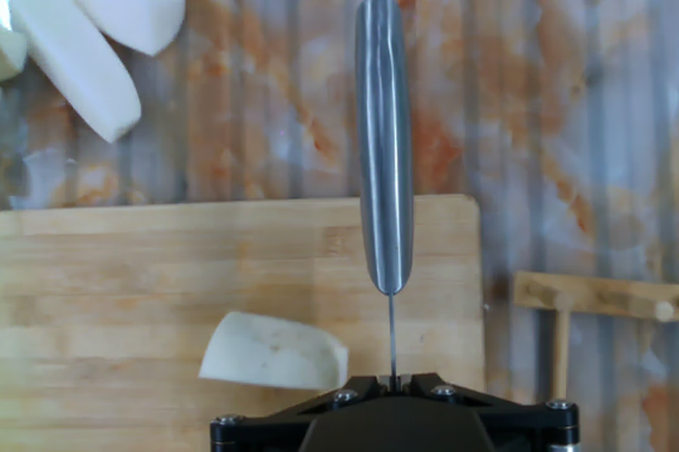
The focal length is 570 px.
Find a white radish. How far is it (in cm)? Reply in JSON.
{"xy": [273, 352], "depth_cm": 33.0}
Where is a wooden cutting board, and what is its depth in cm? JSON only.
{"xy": [122, 280], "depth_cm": 37.4}
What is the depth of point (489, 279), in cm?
36.9
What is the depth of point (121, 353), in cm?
37.0
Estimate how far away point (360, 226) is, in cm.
36.3
